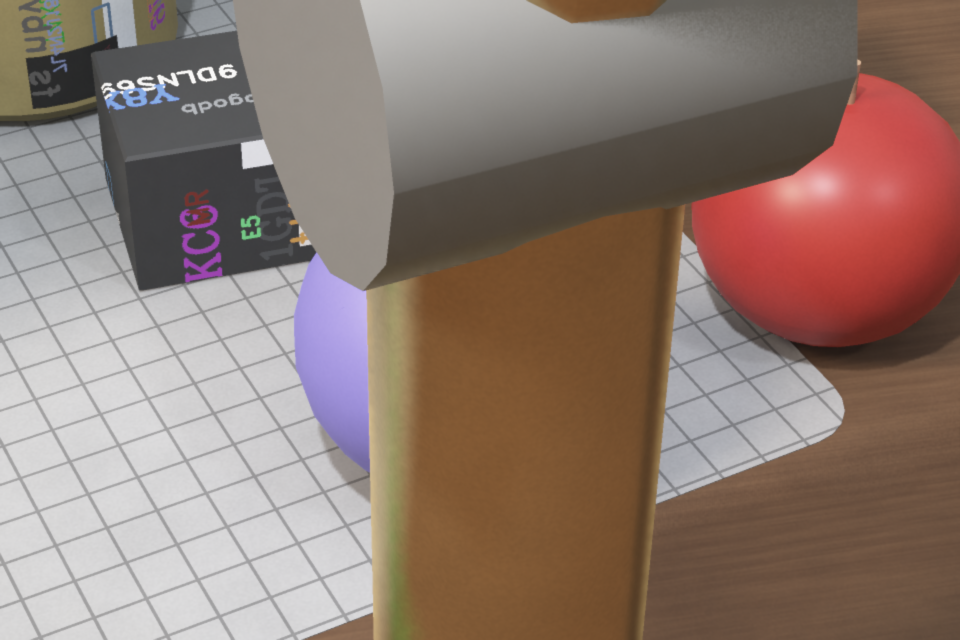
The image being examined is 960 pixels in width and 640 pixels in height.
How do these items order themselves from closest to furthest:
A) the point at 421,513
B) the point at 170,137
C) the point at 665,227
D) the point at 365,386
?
the point at 665,227
the point at 421,513
the point at 365,386
the point at 170,137

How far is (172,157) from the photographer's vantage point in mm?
484

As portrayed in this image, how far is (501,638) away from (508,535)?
21 mm

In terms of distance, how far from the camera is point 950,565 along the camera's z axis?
444mm

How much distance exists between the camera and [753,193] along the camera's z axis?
463mm

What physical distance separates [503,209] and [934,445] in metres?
0.252

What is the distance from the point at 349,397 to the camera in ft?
1.383

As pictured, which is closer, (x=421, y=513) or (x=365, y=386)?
(x=421, y=513)

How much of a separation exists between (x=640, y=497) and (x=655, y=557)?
149mm

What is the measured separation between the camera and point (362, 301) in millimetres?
417

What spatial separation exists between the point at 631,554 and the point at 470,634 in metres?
0.025

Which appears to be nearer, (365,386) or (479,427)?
(479,427)

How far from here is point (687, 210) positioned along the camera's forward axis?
534 millimetres

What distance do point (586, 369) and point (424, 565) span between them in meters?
0.044

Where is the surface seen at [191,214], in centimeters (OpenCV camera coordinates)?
(-6.6, -2.4, 49.6)

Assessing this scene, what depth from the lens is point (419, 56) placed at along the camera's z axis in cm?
22.7

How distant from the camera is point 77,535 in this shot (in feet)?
1.461

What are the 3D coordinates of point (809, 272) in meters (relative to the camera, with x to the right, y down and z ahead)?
(0.071, -0.010, 0.461)

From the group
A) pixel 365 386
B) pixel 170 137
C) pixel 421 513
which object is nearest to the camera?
pixel 421 513

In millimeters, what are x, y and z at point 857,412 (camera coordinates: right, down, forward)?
(84, 21, 479)

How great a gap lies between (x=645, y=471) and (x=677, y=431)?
17.8 cm

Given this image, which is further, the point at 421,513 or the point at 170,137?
the point at 170,137

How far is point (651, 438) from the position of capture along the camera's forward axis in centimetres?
29.3
